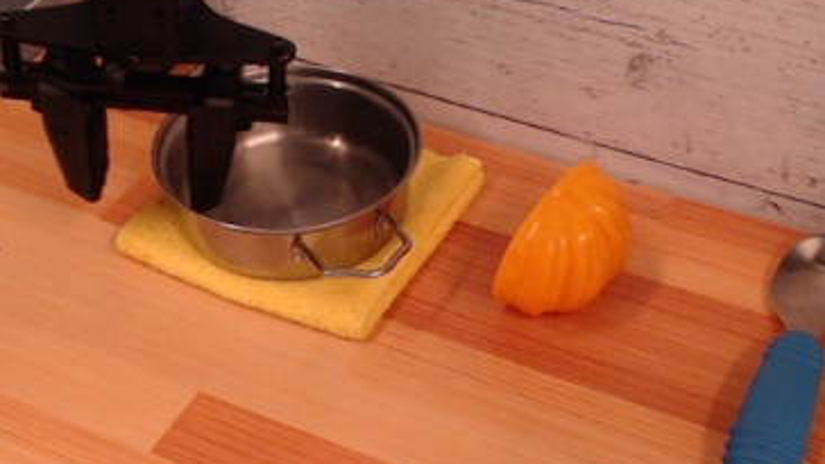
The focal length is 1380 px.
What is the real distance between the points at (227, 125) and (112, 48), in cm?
4.6
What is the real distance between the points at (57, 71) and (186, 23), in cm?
4.7
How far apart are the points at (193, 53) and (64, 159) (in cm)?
6.5
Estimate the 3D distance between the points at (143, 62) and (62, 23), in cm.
3.4
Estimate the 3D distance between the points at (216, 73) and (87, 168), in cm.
6.0
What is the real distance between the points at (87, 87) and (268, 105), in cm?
6.3
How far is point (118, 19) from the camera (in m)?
0.449
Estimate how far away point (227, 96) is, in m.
0.471
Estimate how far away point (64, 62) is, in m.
0.470
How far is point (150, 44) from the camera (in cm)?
45.5
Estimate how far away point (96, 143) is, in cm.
50.3
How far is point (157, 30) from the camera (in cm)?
45.2
